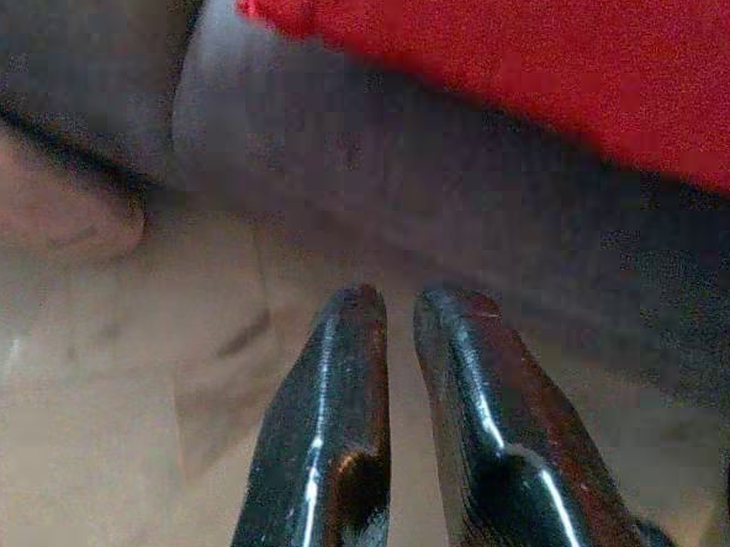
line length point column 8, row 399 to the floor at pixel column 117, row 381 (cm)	17.3
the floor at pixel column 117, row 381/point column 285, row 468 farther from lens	floor at pixel column 117, row 381
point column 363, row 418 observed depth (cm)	6.1
